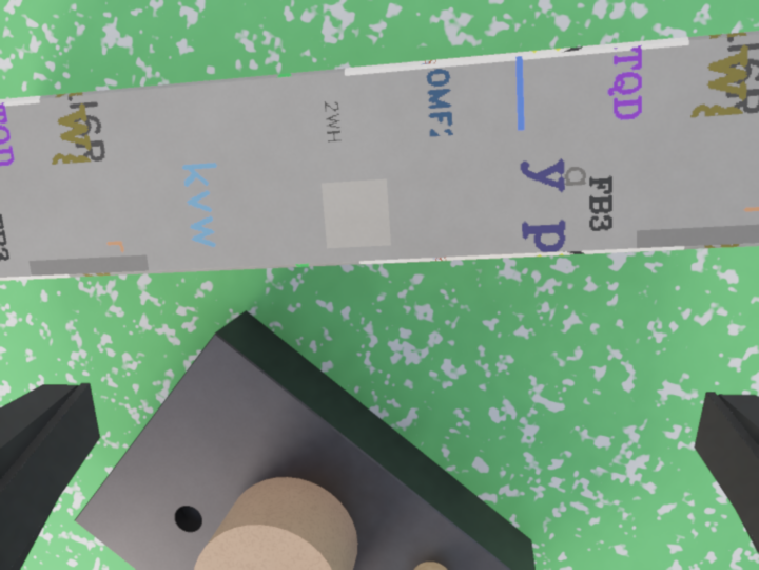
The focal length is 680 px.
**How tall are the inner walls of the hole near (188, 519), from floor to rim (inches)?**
0.3

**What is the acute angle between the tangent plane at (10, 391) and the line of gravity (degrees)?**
90

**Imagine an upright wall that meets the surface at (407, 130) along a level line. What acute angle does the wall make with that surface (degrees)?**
90

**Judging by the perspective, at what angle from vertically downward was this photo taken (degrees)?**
14

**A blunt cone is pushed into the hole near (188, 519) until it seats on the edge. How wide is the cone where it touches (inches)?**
0.4

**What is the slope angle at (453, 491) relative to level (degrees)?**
90

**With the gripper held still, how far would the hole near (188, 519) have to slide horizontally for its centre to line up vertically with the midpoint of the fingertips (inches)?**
4.6

